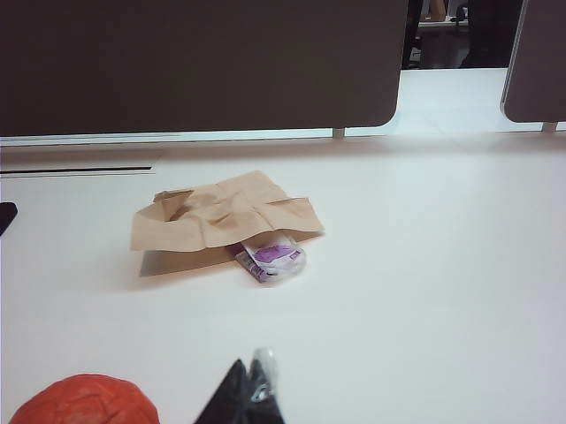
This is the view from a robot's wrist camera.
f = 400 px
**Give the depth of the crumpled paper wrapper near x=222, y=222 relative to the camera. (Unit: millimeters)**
Roughly 429mm

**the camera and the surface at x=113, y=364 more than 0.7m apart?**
No

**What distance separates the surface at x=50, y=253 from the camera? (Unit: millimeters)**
Roughly 428mm

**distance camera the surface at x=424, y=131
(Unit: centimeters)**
Roughly 78.8cm

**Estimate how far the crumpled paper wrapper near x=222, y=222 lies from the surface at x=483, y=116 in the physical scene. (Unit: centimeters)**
Roughly 69.7cm

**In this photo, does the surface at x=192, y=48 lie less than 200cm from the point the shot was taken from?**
Yes

